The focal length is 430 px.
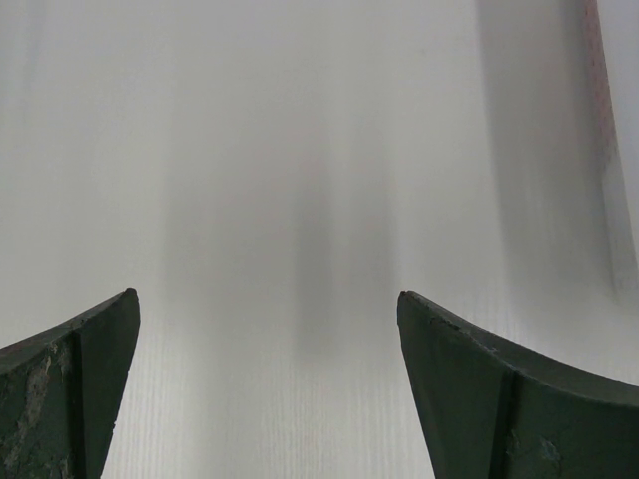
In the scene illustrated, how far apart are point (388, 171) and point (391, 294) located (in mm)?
81

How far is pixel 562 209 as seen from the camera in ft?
0.89

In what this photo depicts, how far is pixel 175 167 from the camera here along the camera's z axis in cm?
31.5

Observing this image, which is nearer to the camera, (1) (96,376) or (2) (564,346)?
(1) (96,376)

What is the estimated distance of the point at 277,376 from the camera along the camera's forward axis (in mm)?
279

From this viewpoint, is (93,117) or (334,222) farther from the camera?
(93,117)

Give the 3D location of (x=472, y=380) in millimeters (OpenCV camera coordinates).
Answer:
(33, 31, 98)

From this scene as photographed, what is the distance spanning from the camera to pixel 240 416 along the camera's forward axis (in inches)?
10.95

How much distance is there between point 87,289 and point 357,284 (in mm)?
201

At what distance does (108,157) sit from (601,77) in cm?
34.3

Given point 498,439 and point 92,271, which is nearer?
point 498,439

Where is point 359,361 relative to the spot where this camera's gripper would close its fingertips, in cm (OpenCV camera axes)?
(4.3, 5.5, 12.6)

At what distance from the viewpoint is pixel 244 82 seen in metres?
0.32

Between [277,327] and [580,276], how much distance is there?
18.4cm

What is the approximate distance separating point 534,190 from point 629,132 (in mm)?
107

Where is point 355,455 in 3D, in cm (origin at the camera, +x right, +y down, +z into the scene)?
(2.2, 13.2, 26.4)

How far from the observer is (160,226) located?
12.16 inches

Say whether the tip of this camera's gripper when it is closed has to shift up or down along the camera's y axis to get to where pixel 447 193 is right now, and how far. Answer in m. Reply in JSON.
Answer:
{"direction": "up", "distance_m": 0.051}

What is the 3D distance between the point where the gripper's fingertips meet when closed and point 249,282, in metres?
0.15

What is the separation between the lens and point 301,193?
297 millimetres

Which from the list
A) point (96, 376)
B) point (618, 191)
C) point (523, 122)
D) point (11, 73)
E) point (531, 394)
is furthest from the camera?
point (11, 73)

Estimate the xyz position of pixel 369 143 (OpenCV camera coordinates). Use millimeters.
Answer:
(33, -65, 296)

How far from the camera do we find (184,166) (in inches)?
12.35

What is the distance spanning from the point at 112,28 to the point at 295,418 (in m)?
0.34

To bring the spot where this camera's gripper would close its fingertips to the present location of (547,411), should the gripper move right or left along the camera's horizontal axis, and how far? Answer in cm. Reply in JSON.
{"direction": "right", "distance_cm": 5.5}

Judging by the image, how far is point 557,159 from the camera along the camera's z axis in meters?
0.28

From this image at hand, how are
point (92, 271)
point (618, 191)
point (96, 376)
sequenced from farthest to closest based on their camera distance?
point (92, 271)
point (618, 191)
point (96, 376)
